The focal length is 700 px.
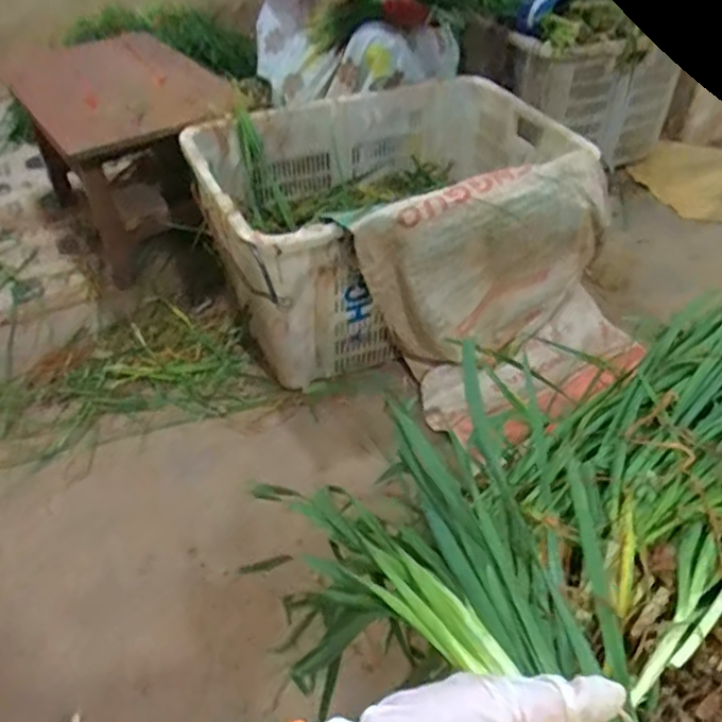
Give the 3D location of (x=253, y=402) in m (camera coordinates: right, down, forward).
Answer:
(-0.207, 0.081, 1.340)

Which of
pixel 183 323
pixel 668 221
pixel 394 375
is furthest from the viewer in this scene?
pixel 668 221

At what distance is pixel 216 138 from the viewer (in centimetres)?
147.9

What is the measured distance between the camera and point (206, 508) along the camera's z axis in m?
1.169

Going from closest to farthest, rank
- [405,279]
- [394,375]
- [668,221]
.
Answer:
[405,279] → [394,375] → [668,221]

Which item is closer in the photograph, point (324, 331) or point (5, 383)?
point (324, 331)

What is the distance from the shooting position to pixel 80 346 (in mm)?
1543

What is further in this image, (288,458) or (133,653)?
(288,458)

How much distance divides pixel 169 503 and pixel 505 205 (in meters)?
0.760

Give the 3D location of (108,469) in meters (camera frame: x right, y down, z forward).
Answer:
(-0.447, 0.193, 1.237)

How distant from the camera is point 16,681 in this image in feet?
3.156

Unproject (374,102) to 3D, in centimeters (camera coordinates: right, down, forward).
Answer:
(3.0, -58.3, 157.1)

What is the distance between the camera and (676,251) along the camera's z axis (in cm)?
171.9

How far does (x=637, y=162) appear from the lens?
6.725 ft

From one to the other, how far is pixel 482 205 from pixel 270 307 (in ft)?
1.329

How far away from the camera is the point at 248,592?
39.74 inches

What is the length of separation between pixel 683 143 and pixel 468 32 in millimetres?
753

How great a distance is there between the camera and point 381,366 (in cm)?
139.0

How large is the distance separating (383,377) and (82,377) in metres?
0.620

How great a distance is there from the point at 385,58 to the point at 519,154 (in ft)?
1.180

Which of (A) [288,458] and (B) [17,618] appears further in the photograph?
(A) [288,458]

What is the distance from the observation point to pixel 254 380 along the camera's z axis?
4.587ft

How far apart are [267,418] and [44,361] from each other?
53.8cm
